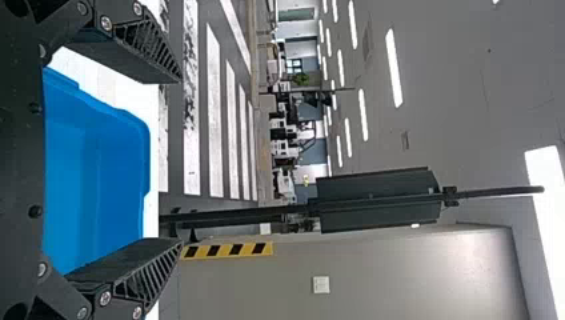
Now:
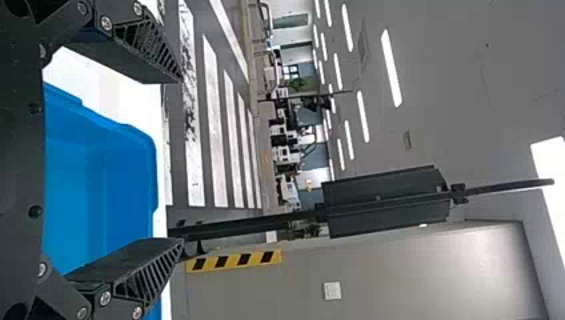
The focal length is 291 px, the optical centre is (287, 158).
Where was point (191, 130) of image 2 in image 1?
[190, 118]
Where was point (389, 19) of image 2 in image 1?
[394, 18]
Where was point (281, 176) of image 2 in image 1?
[279, 170]
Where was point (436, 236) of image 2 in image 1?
[427, 237]
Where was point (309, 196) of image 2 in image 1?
[305, 191]
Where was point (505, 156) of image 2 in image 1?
[500, 162]
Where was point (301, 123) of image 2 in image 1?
[302, 118]
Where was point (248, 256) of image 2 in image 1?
[240, 247]
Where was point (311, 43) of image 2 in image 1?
[316, 38]
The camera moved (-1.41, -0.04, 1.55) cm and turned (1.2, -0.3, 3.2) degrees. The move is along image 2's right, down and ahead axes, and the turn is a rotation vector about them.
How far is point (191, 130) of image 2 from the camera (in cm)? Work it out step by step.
In image 1: (190, 118)
Lens distortion: small
With the camera's turn undone = (190, 118) rotated by (-1.2, 0.3, -3.2) degrees = (190, 130)
Disparity in x = 190 - 191 = -1 px, too small to triangulate
Depth ≈ 291.1 cm
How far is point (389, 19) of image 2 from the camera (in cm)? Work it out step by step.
In image 1: (394, 18)
Lens distortion: small
With the camera's turn undone = (394, 18) rotated by (-1.2, 0.3, -3.2) degrees = (387, 19)
Disparity in x = 387 - 389 = -2 px, too small to triangulate
Depth ≈ 449.0 cm
